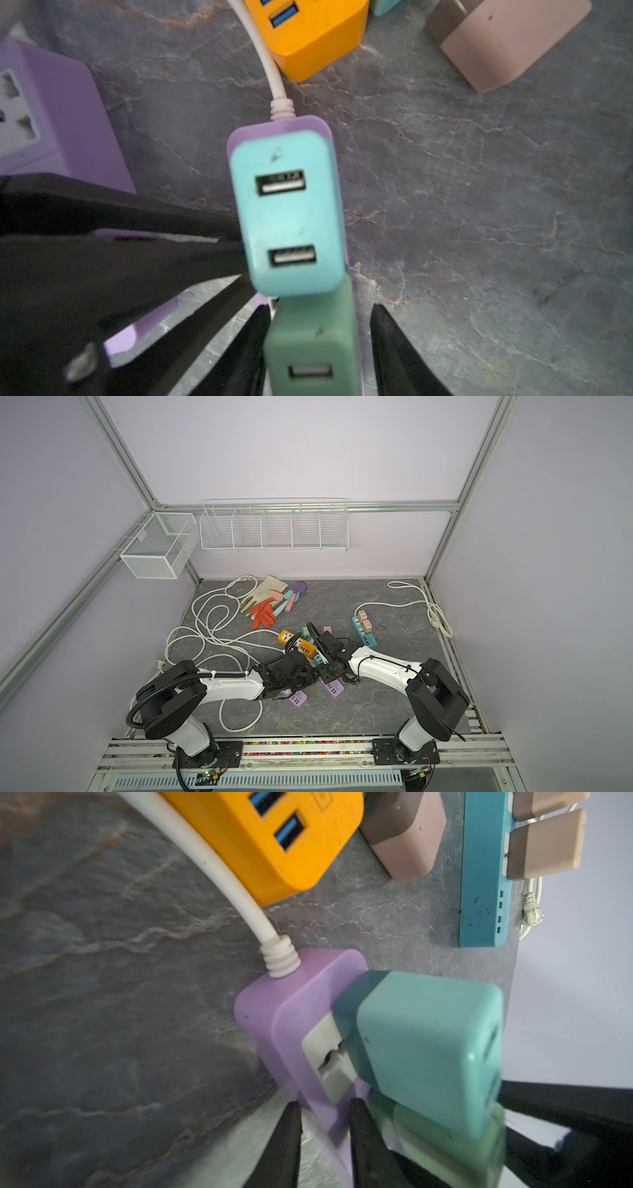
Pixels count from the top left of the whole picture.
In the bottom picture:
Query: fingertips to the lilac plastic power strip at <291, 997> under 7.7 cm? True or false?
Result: True.
